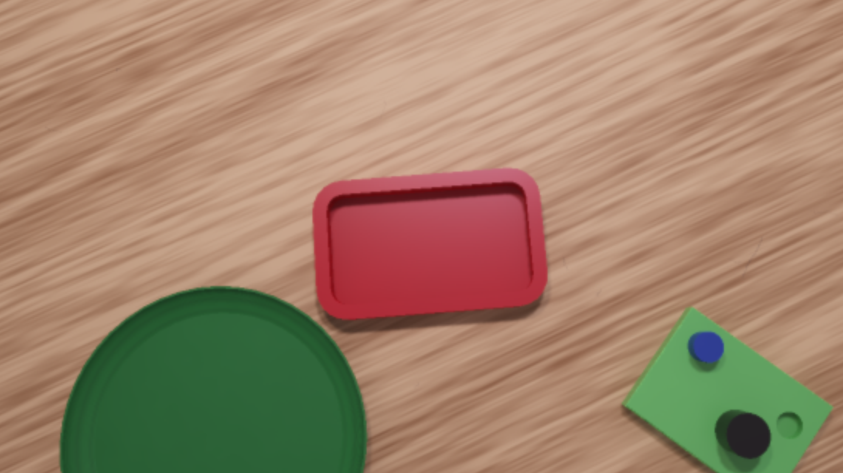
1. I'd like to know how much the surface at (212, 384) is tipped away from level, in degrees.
Around 0°
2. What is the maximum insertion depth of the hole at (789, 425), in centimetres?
Around 0.6 centimetres
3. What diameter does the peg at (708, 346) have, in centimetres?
Around 1.4 centimetres
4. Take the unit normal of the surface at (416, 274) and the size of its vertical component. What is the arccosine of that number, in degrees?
Around 0°
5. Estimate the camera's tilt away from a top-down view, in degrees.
Around 7°
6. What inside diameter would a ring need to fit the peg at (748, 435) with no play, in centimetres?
Around 2.0 centimetres
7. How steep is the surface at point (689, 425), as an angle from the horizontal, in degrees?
Around 0°
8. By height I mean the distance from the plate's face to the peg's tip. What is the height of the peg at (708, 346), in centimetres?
Around 1.1 centimetres
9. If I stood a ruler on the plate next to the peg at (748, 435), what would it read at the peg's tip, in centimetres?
Around 1.7 centimetres
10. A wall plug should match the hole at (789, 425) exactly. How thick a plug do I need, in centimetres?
Around 1.3 centimetres
